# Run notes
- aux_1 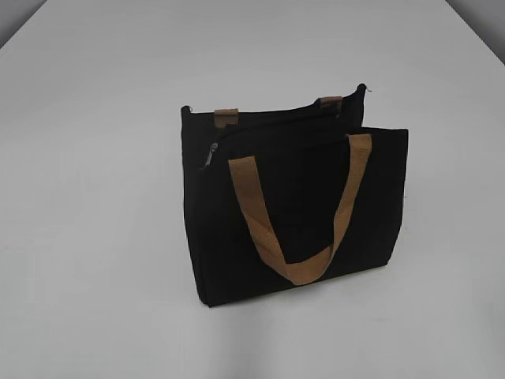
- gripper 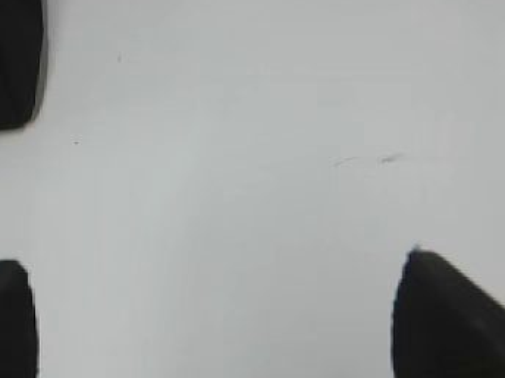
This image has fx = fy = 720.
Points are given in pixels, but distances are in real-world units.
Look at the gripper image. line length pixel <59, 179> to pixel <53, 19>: 11.8 cm.
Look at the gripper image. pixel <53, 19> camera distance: 44.2 cm.
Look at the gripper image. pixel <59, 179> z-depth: 38.3 cm.
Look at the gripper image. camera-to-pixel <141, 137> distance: 40.1 cm.
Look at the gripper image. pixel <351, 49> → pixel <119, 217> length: 17.8 cm.
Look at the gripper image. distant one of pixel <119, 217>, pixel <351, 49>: Pixel <351, 49>.
